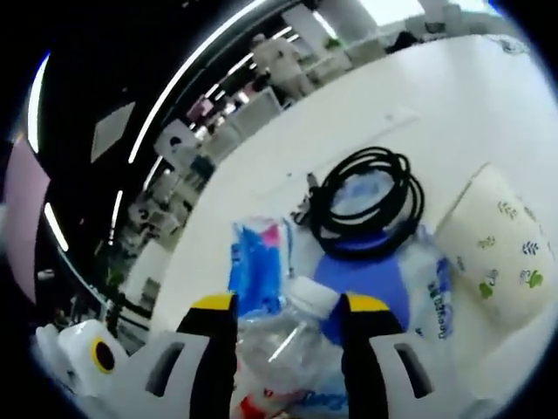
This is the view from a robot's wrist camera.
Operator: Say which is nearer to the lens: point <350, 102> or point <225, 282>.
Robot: point <225, 282>
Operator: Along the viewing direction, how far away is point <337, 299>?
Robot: 101 millimeters
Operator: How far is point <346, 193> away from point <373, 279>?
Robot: 90 millimeters
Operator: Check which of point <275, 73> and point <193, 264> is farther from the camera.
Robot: point <275, 73>
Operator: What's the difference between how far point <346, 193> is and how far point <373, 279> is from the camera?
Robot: 61 millimeters
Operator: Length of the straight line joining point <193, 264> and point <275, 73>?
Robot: 2302 millimeters
